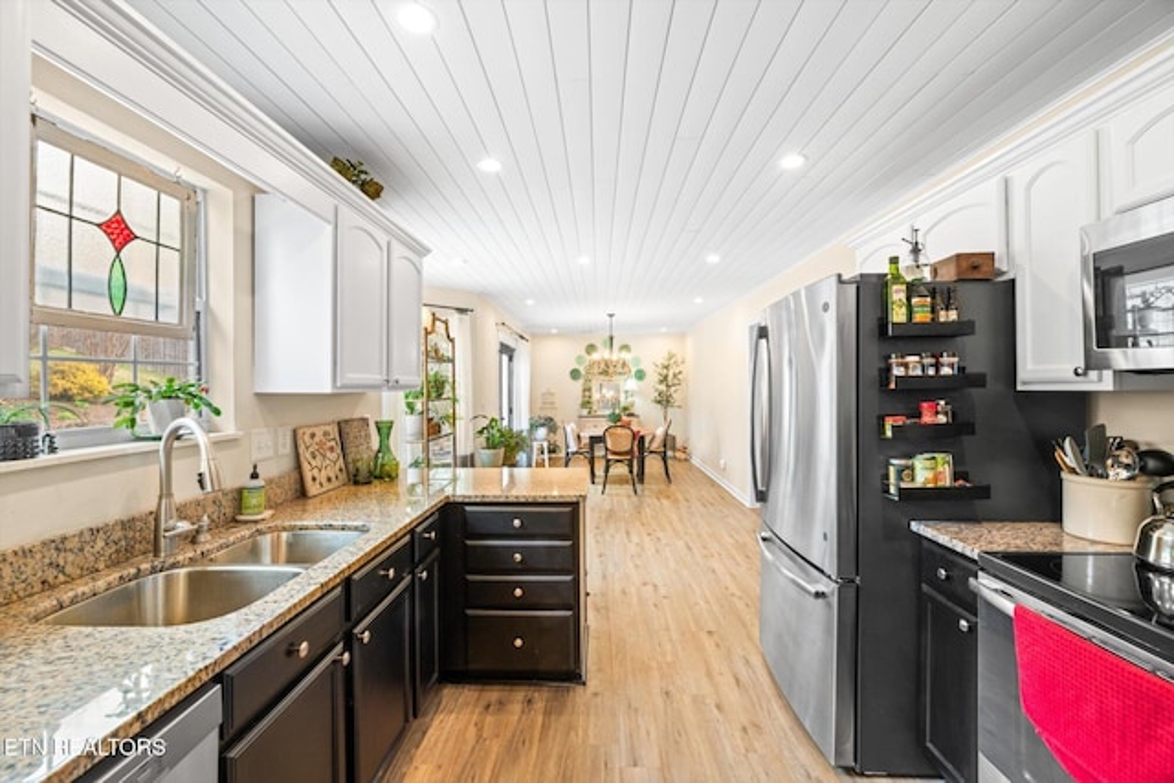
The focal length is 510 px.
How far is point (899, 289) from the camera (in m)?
1.802
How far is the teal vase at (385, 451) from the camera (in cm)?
271.7
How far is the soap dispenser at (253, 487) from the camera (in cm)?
189.1
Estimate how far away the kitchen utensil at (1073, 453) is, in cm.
170.0
